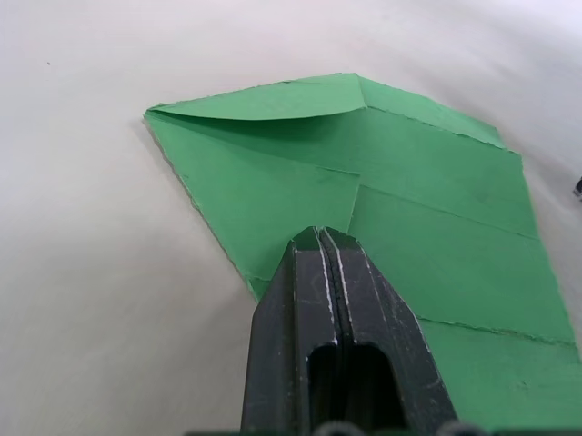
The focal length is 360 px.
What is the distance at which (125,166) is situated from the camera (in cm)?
11.6

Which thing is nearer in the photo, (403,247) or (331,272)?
(331,272)

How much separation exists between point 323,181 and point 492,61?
22.0 cm

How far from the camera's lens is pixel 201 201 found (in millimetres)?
107

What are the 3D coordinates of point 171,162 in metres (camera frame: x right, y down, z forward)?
(-0.038, -0.018, 0.115)

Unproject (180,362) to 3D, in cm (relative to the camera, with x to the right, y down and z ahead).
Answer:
(-2.7, 3.6, 8.7)

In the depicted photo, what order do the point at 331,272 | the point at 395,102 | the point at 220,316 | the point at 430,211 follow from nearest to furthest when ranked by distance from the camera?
1. the point at 331,272
2. the point at 220,316
3. the point at 430,211
4. the point at 395,102

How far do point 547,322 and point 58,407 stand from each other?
133mm

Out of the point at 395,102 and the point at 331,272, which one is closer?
the point at 331,272

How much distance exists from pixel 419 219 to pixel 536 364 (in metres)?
0.052

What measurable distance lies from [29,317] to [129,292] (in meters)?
0.023

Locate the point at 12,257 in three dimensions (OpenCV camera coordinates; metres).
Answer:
(-0.074, 0.011, 0.094)

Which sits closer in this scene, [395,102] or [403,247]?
[403,247]

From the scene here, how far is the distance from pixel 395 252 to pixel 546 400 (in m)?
0.054

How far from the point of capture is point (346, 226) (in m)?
0.112

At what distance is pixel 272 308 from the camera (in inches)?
2.52

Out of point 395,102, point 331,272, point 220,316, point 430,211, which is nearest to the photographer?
point 331,272

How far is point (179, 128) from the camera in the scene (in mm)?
122

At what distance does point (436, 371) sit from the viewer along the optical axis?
0.056 meters

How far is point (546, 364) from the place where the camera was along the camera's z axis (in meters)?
0.099

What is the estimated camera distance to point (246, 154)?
0.393 ft

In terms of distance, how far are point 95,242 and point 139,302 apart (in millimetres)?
23

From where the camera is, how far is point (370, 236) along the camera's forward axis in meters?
0.112
